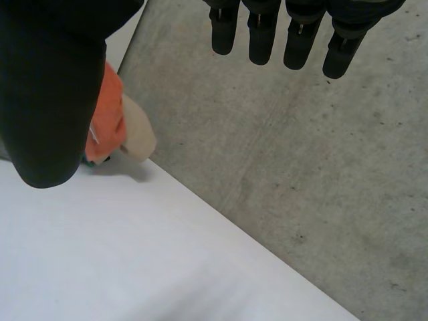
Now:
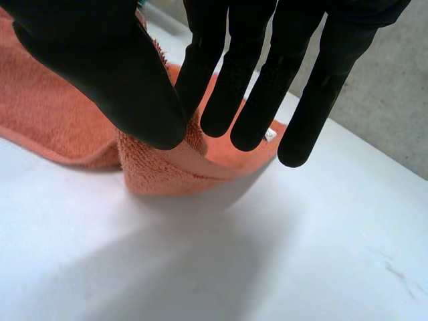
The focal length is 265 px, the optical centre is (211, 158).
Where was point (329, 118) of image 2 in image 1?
[289, 266]
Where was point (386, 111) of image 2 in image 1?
[338, 265]
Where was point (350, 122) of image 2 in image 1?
[308, 272]
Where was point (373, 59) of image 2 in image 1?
[322, 218]
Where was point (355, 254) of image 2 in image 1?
out of view
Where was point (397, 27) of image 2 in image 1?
[337, 195]
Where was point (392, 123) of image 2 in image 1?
[345, 277]
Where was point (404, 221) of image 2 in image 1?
out of view
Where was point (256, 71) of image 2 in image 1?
[220, 215]
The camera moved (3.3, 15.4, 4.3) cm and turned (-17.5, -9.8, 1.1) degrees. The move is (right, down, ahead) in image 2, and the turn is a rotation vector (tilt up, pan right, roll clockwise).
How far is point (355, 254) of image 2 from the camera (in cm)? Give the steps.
In image 1: out of view, so can't triangulate
Depth ~ 23.7 cm
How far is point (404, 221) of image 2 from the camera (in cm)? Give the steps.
In image 1: out of view, so can't triangulate
Depth ~ 33.2 cm
